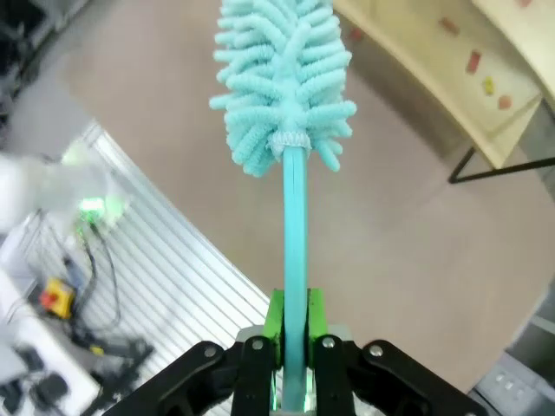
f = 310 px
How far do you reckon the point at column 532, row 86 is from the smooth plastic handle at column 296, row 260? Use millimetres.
549 mm
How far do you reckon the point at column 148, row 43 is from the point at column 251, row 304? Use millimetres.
623 mm
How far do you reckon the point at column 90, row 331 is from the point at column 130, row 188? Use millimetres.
407 mm
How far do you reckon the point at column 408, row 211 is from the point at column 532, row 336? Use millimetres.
1857 mm
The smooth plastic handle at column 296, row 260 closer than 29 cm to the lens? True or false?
True
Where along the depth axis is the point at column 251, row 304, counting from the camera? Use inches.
27.3 in
